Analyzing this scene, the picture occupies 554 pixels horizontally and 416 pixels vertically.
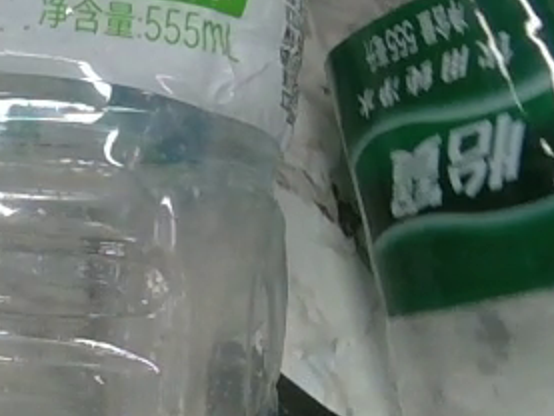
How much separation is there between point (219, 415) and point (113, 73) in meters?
0.038

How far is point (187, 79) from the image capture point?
0.314ft

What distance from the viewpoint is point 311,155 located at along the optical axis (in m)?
0.213

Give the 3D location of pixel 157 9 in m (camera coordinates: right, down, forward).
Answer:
(-0.013, -0.022, 0.095)

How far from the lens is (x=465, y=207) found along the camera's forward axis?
162 millimetres

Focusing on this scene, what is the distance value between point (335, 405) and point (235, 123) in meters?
0.118

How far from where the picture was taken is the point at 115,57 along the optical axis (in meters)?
0.092

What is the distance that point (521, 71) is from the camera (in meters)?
0.159

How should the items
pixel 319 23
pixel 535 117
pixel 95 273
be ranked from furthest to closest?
pixel 319 23 → pixel 535 117 → pixel 95 273

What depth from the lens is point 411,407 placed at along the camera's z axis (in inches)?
7.62

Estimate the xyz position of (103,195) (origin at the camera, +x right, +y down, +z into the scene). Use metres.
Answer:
(-0.018, -0.001, 0.090)

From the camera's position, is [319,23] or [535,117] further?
[319,23]

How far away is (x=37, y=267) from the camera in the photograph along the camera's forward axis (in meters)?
0.086

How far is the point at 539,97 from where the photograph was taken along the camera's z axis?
0.518 ft

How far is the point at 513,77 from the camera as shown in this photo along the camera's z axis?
0.159 metres

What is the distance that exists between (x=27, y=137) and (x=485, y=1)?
0.097 meters

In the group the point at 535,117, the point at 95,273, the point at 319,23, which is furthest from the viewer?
the point at 319,23

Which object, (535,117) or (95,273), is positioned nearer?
(95,273)

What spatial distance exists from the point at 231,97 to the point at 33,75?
0.074 feet

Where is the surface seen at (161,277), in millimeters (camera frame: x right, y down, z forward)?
(-12, 7, 91)

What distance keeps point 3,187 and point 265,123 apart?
32mm

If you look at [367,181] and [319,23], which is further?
[319,23]

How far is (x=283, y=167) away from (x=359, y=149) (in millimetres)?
36
